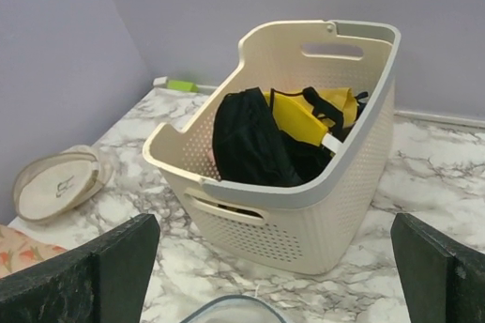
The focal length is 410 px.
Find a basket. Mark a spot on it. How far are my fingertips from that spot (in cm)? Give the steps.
Where the fingertips would meet: at (272, 221), depth ~ 14.9 cm
Basket: at (303, 206), depth ~ 43.0 cm
Ahead = object depth - fingertip depth = 43.0 - 14.9 = 28.1 cm
Right of the fingertips ~ 2.0 cm
Down from the fingertips ~ 1.9 cm
Distance = sqrt(ahead**2 + right**2 + down**2) = sqrt(28.1**2 + 2.0**2 + 1.9**2) = 28.2 cm
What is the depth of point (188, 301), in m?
0.577
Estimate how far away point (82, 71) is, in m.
0.892
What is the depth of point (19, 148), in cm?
80.2
